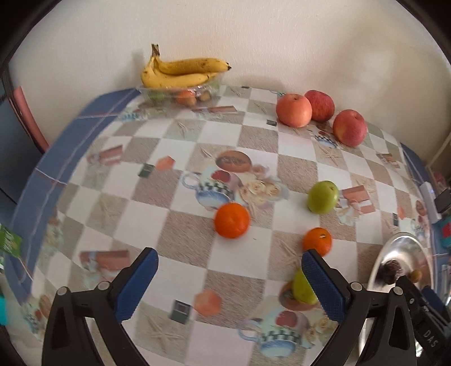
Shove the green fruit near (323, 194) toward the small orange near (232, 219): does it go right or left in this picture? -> left
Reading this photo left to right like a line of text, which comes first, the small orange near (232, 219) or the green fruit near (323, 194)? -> the small orange
